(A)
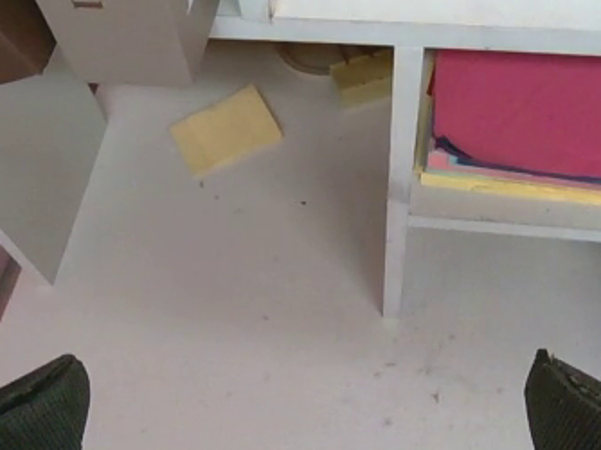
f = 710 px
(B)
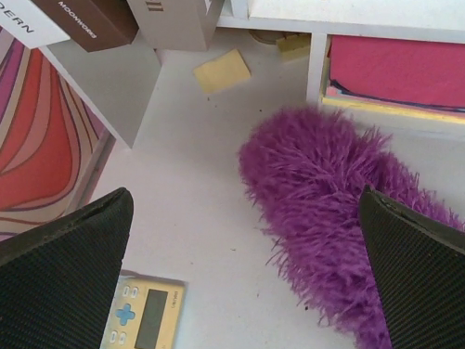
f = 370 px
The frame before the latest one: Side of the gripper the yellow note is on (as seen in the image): left
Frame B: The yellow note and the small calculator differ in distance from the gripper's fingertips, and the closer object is the small calculator.
